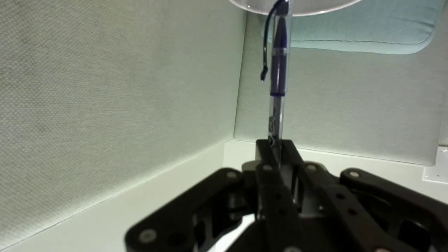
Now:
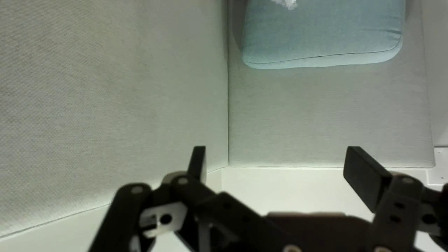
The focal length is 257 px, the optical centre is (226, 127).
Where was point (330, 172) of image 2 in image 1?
[331, 156]
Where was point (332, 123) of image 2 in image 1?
[342, 111]
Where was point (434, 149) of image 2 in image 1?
[438, 148]
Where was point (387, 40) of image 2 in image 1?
[417, 33]
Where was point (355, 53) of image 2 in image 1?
[380, 43]
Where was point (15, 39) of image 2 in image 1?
[45, 46]
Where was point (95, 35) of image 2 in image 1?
[120, 27]
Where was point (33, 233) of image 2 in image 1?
[61, 228]
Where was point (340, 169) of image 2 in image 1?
[340, 156]
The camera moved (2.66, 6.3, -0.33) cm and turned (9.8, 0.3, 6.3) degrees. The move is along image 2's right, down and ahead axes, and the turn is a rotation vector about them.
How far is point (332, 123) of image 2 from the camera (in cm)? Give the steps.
Same point in image 1: (342, 111)
Lens distortion: small
Corrected for the turn = (342, 111) rotated by (-9.8, -0.3, -6.3) degrees = (340, 142)
Parallax in y = 142 - 123 = 19 px
Pixels from centre = 142 - 127 = 15 px
Depth = (focal length × move down - pixels from centre × move ahead) / parallax = (257 × 6.3 - 15 × (-0.33)) / 19 = (1619.1 - (-4.95)) / 19 = 1624.05 / 19 = 85.5 cm
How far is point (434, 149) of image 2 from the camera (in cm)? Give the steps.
Same point in image 1: (438, 148)
Lens distortion: small
Corrected for the turn = (438, 148) rotated by (-9.8, -0.3, -6.3) degrees = (444, 169)
Parallax in y = 169 - 149 = 20 px
Pixels from centre = 169 - 127 = 42 px
Depth = (focal length × move down - pixels from centre × move ahead) / parallax = (257 × 6.3 - 42 × (-0.33)) / 20 = (1619.1 - (-13.86)) / 20 = 1632.96 / 20 = 81.6 cm
